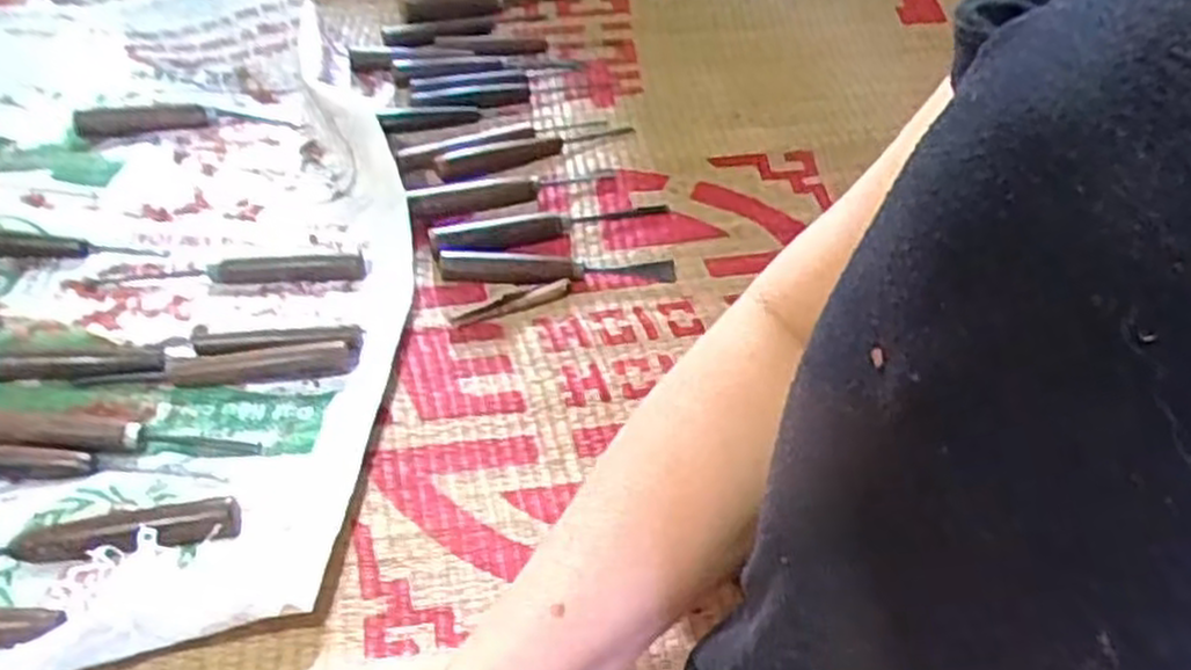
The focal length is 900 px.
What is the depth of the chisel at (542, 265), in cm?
65.1
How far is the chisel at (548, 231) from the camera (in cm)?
68.1
